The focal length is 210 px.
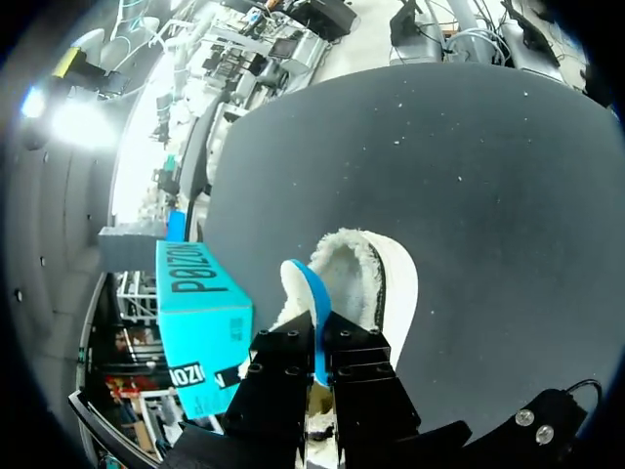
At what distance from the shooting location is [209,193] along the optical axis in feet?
3.625

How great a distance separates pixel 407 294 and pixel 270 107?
1.299 ft

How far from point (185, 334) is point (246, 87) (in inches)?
126.54

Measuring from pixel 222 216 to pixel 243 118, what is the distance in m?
0.264

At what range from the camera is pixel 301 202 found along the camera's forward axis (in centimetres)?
24.3

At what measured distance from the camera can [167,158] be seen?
3.640 meters

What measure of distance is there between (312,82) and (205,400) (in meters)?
2.070

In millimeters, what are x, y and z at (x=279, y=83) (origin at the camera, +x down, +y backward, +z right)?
(-1638, -1662, -410)

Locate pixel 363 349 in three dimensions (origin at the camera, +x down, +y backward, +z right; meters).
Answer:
(0.045, -0.077, 0.019)

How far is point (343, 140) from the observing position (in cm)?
20.2

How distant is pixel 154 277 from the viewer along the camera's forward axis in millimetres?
3328

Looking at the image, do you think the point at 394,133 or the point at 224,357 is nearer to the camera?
the point at 394,133

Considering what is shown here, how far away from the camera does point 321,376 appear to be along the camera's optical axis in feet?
0.323

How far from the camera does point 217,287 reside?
0.325 metres

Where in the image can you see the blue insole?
(311, 294)

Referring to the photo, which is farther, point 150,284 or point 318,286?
point 150,284

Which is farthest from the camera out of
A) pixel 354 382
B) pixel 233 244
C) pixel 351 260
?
pixel 233 244

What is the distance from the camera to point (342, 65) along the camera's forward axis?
121.4 cm
